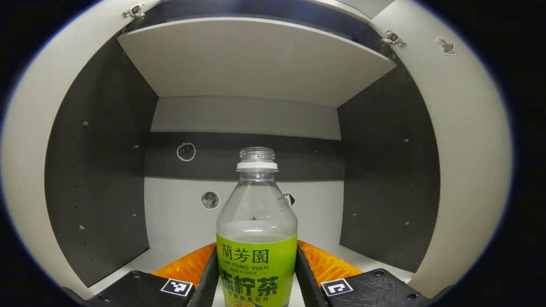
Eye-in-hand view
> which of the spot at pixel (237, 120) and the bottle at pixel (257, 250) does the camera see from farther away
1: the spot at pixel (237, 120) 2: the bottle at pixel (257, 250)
1
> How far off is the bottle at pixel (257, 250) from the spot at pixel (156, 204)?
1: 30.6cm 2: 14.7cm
1
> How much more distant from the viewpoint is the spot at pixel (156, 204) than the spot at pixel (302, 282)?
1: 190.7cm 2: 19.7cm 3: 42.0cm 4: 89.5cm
2
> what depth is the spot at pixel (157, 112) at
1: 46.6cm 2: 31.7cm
2
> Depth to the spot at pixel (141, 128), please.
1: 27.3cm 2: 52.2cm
1
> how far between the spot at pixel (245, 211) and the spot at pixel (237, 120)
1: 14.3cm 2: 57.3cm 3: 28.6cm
3
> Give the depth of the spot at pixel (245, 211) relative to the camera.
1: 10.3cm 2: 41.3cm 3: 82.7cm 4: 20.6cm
1
